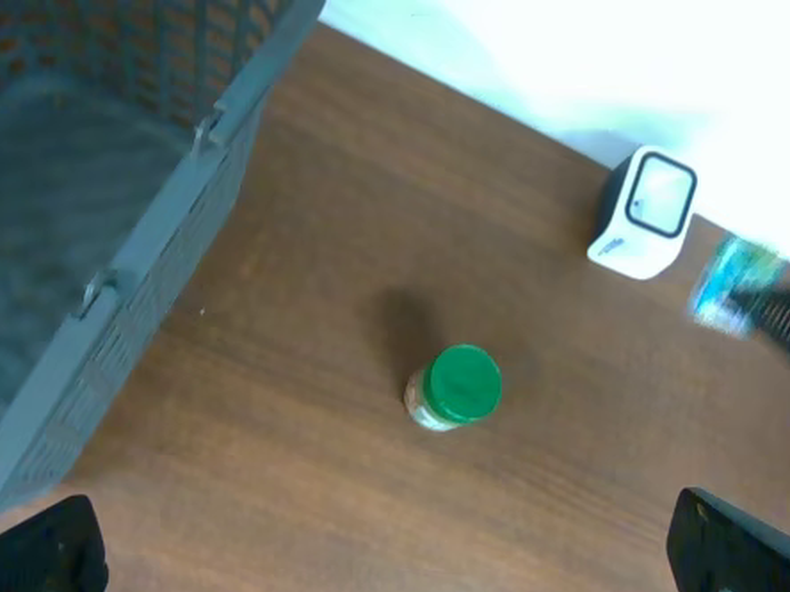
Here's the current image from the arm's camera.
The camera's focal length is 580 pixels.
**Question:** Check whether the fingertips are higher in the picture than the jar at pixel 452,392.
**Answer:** No

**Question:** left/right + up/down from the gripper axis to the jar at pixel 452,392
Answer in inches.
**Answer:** 2.1 inches right, then 7.8 inches down

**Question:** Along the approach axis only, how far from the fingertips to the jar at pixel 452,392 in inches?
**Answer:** About 13.5 inches

